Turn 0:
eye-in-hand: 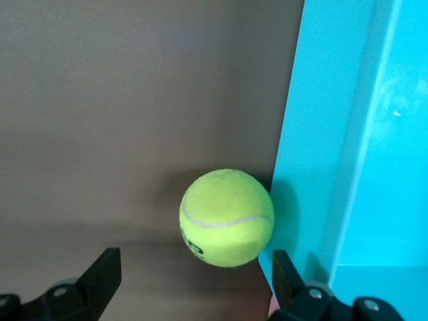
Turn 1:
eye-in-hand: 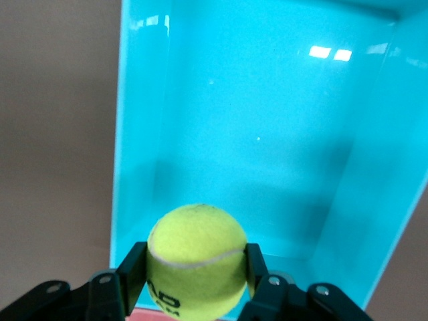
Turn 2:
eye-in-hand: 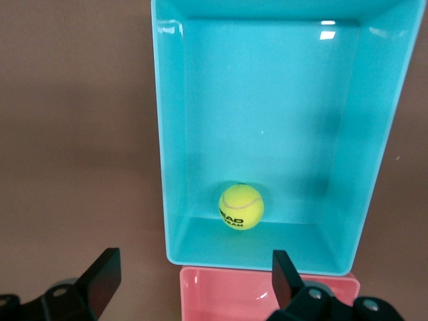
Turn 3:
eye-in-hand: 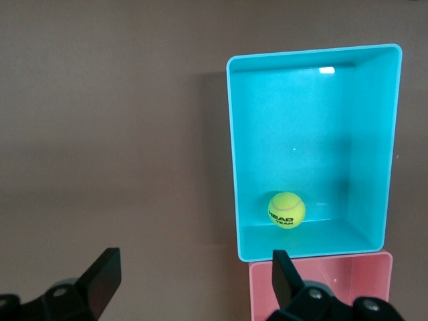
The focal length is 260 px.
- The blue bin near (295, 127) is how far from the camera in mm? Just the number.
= 474
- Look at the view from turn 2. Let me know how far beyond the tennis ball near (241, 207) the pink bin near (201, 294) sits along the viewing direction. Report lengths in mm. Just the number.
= 138
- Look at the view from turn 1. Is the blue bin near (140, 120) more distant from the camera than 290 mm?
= No.
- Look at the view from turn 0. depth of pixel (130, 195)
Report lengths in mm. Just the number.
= 200
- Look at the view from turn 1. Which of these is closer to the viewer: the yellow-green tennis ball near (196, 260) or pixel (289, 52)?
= yellow-green tennis ball near (196, 260)
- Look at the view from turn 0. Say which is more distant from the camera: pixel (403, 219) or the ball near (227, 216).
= pixel (403, 219)
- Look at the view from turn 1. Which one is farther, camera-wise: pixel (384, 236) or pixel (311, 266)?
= pixel (311, 266)
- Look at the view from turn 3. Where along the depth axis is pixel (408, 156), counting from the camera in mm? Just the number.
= 490
